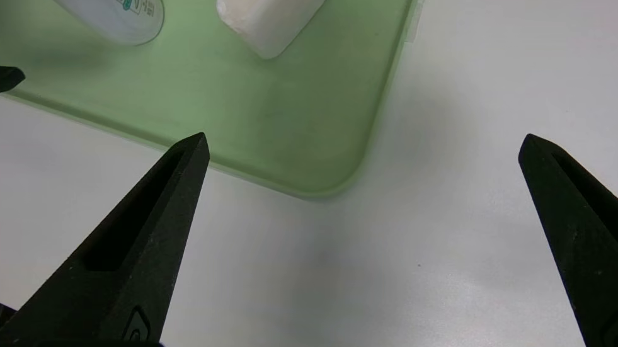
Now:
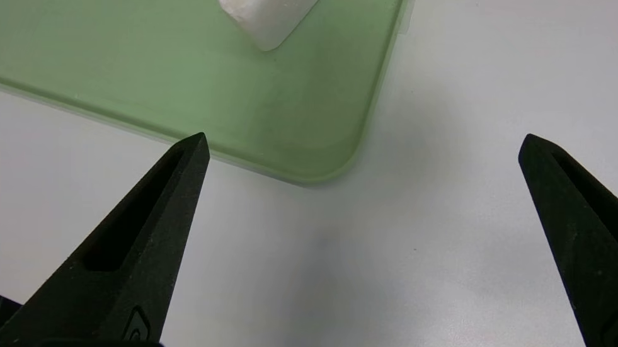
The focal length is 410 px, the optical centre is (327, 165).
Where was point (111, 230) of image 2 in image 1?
on the gripper
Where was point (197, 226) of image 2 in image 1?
[199, 238]
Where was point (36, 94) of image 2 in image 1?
[34, 101]
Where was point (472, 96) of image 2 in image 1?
[481, 107]
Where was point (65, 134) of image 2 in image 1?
[65, 143]
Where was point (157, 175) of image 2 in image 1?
on the gripper
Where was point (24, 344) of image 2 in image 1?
on the gripper
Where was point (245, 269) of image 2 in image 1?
[248, 282]
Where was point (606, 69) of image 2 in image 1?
out of view
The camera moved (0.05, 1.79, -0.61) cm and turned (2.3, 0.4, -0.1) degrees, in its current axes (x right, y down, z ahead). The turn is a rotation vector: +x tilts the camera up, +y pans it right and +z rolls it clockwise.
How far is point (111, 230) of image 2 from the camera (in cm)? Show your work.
In image 1: it moves with the camera, so can't triangulate
Depth by eye ≈ 8.6 cm
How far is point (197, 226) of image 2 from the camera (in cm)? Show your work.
In image 1: (199, 238)
Lens distortion: small
Corrected for the turn = (199, 238) rotated by (-2.3, -0.4, 0.1) degrees = (195, 255)
Disparity in y = 255 - 226 = 29 px
Pixels from centre = 255 - 165 = 90 px
Depth = (focal length * move down - pixels from centre * move ahead) / disparity = (410 * 1.79 - 90 * (-0.61)) / 29 = (733.9 - (-54.9)) / 29 = 788.8 / 29 = 27.2 cm
